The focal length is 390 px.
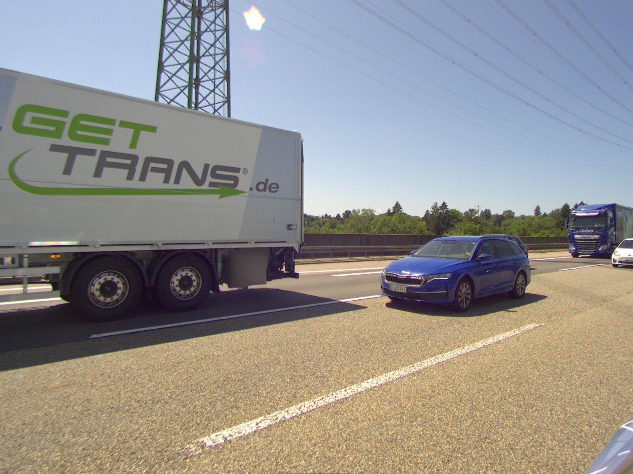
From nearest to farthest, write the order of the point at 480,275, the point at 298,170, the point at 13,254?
the point at 13,254, the point at 480,275, the point at 298,170

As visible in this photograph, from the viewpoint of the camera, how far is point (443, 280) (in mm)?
7377

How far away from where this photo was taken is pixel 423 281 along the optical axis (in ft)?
24.4

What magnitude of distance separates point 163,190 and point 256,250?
263 cm

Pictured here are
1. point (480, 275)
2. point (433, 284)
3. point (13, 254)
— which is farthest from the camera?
point (480, 275)

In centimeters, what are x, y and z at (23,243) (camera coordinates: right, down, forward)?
(-420, 9, 564)

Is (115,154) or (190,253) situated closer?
(115,154)

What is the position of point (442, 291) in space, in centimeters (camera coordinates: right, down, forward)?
(238, 99, 739)

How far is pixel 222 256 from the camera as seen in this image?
8210 mm

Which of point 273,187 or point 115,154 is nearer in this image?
point 115,154

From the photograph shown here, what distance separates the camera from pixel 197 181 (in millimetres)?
7316

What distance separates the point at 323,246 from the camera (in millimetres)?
19669

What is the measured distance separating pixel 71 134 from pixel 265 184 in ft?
11.6

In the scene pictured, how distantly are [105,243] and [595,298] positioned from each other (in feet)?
34.6

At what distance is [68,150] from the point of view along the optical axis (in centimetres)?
596

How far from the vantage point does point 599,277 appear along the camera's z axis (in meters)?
13.8

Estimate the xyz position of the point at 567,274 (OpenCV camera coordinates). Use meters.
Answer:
(9.44, 1.37, 14.76)

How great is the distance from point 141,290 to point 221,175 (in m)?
3.24

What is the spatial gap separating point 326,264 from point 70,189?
13186mm

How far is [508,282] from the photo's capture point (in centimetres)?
882

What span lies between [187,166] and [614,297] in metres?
10.2

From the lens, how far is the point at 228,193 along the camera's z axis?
7.75m

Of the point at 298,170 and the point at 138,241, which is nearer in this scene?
the point at 138,241
